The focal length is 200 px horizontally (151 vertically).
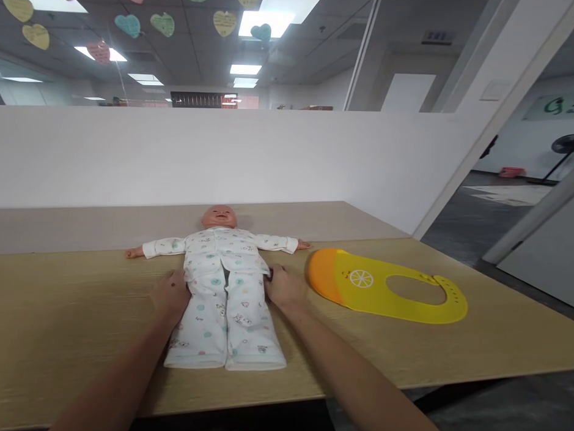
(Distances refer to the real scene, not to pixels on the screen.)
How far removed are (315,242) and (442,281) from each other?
0.287 meters

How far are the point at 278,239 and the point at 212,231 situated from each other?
18.9 centimetres

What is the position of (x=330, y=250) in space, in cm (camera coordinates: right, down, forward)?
(11.2, 13.1, 61.2)

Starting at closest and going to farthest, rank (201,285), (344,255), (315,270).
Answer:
(201,285) < (315,270) < (344,255)

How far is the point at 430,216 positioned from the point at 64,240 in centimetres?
169.5

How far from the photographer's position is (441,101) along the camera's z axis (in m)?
1.014

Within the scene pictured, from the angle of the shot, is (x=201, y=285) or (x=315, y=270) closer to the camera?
(x=201, y=285)

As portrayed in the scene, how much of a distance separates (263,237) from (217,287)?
24.8 centimetres

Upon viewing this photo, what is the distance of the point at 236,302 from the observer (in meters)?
0.338

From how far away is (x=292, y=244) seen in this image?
0.585 m

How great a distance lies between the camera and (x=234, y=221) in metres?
0.601

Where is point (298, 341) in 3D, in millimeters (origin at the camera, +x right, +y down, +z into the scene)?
(15, 265, 333)

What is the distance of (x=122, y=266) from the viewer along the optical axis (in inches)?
16.81

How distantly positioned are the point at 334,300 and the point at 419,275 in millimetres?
250

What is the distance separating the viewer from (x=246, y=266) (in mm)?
399

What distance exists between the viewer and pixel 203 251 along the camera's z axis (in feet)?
1.383

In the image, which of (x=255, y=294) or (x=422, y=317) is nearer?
(x=255, y=294)

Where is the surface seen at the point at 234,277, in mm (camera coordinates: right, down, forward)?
(-102, 162, 378)

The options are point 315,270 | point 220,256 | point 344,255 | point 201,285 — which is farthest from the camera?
point 344,255

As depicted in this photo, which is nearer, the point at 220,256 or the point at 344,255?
the point at 220,256

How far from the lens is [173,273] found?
0.358m

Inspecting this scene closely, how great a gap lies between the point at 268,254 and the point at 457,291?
0.412 meters

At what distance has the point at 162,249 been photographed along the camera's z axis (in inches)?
18.70
